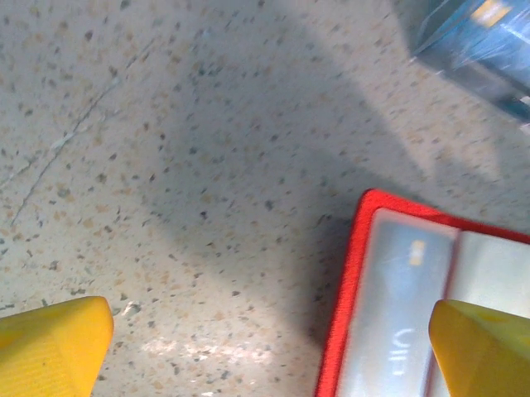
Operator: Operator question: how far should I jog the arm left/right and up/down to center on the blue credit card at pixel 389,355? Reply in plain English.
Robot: Needs 5 cm to the right and 5 cm down to point at the blue credit card at pixel 389,355.
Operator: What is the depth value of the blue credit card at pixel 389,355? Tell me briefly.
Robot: That's 14 cm.
